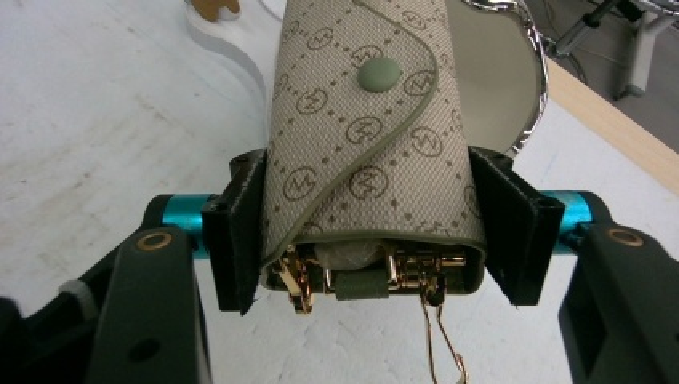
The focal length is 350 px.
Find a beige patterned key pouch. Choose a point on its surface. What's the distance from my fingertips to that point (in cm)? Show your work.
Where the fingertips would meet: at (366, 212), depth ≈ 11.2 cm
Beige patterned key pouch: at (370, 183), depth ≈ 8.8 cm
Ahead = object depth - fingertip depth = 8.8 - 11.2 = -2.4 cm
Right of the fingertips ≈ -0.1 cm
Down from the fingertips ≈ -0.9 cm
Straight-line distance = sqrt(ahead^2 + right^2 + down^2) = sqrt((-2.4)^2 + (-0.1)^2 + (-0.9)^2) = 2.6 cm
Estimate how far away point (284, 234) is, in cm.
8.7
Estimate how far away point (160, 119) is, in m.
0.222
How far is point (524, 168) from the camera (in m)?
0.270
